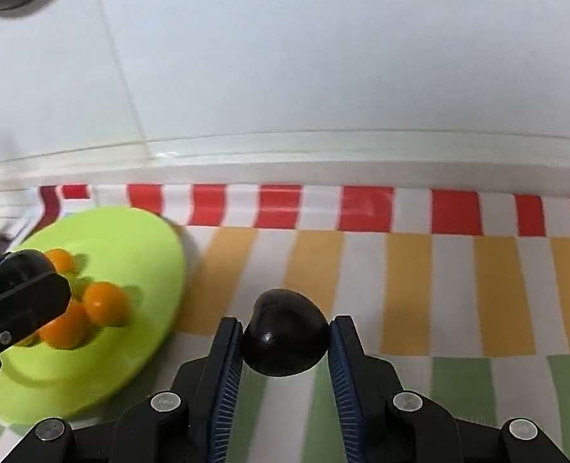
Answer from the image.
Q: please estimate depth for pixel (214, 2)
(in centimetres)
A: about 24.8 cm
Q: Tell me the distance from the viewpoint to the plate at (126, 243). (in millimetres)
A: about 316 mm
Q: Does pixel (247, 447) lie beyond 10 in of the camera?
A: no
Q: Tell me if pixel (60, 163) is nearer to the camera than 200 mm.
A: no
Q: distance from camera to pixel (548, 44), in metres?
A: about 0.216 m
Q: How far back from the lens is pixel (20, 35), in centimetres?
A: about 28.0 cm
